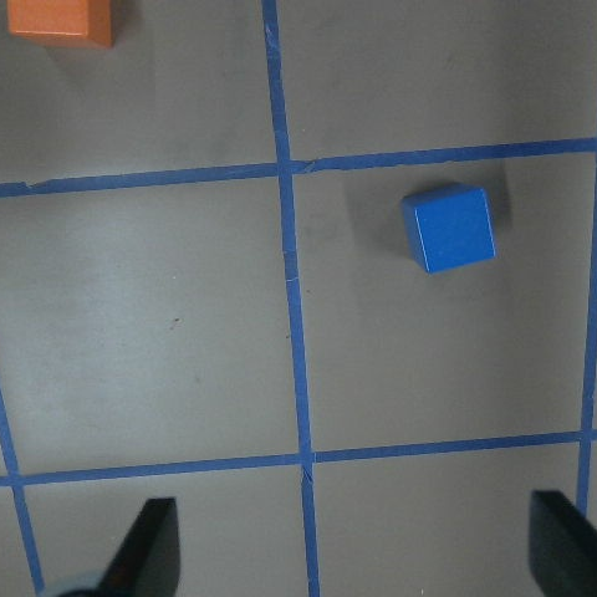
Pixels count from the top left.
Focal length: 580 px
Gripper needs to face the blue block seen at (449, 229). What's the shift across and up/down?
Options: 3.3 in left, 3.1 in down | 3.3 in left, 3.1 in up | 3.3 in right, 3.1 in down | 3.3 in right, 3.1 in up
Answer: 3.3 in right, 3.1 in up
